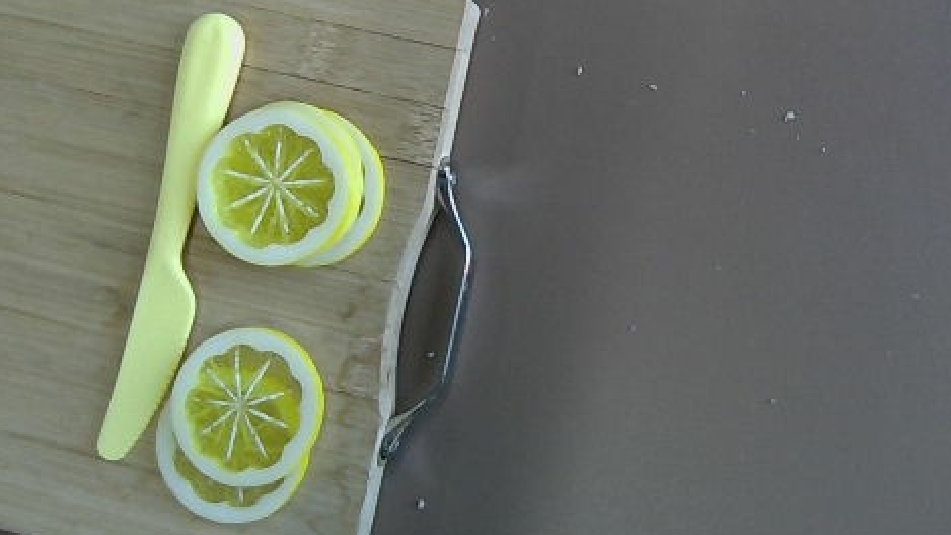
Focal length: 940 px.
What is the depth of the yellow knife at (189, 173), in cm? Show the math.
Physical span ≈ 16.7 cm
Edge pixels: (130, 447), (224, 15)
Apparent span = √((224 - 130)² + (447 - 15)²) = 442 px
Distance = focal length × physical span / apparent span = 940 × 16.7 / 442 = 35.5 cm
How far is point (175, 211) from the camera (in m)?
0.349
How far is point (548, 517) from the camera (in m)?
0.357
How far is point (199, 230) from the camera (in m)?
0.353
